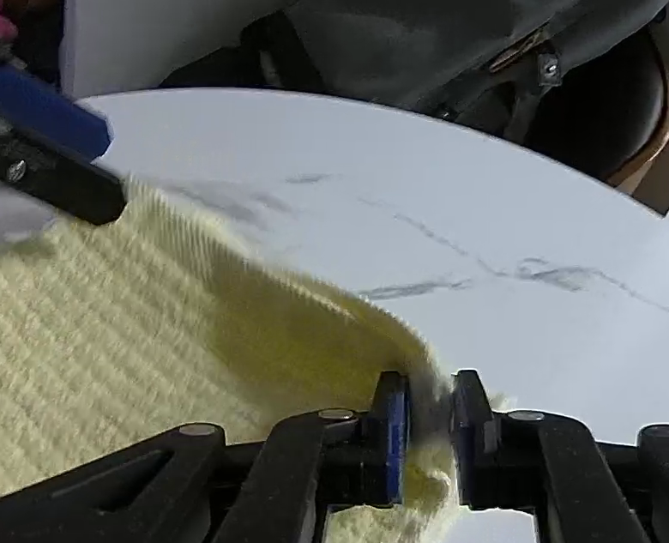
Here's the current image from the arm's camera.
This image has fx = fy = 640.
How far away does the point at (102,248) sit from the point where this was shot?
~0.212 m.
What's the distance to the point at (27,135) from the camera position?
~0.170 m.
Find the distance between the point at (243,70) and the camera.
~0.765 m.
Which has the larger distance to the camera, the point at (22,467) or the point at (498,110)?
The point at (498,110).
